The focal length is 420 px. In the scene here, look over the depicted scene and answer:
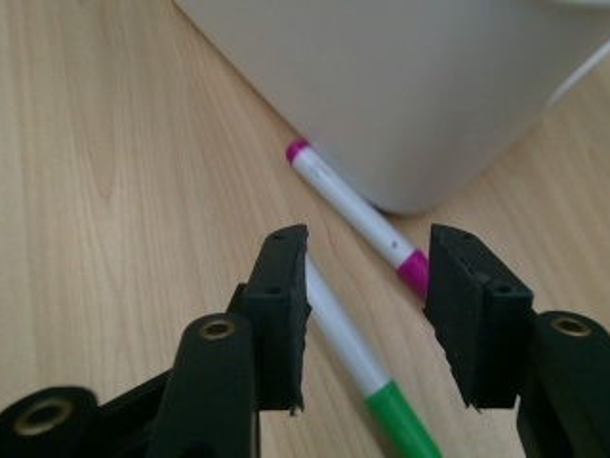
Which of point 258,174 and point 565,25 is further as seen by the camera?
point 258,174

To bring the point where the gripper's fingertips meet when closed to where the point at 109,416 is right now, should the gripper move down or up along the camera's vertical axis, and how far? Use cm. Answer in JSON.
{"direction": "down", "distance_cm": 1.9}

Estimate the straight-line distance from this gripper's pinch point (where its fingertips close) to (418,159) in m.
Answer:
0.075

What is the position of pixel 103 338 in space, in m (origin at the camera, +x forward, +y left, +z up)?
(0.196, 0.092, -0.051)

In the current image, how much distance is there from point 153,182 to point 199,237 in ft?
0.135

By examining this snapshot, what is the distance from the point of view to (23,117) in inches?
9.33

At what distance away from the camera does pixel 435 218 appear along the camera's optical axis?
23.3 cm

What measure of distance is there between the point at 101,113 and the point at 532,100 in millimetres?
221

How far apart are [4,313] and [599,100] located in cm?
37.9

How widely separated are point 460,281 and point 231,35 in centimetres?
19.7

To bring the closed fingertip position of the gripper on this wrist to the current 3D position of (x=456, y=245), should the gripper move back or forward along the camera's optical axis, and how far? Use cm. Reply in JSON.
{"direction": "back", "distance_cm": 2.3}

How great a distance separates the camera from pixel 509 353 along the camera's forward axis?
0.073 meters

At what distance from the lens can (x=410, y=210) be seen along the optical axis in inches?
8.44

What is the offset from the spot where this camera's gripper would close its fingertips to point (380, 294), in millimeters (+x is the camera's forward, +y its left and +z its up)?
(102, -23, -26)

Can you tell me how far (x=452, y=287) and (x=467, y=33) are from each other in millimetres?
69

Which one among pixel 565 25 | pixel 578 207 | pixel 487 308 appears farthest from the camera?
pixel 578 207

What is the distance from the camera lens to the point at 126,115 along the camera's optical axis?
24.2 cm

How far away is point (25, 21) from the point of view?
0.263 m

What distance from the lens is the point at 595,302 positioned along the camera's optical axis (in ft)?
0.725

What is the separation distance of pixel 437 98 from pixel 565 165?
0.174 m

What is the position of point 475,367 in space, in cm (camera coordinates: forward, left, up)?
(7.4, -3.2, -2.6)

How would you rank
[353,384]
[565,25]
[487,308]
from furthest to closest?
[353,384] > [565,25] > [487,308]

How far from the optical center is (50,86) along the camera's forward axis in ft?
0.807

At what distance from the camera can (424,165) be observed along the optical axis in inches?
6.72

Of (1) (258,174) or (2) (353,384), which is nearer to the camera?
(2) (353,384)

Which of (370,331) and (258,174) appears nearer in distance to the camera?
(370,331)

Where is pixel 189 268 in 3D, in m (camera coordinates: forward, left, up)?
(0.212, 0.057, -0.020)
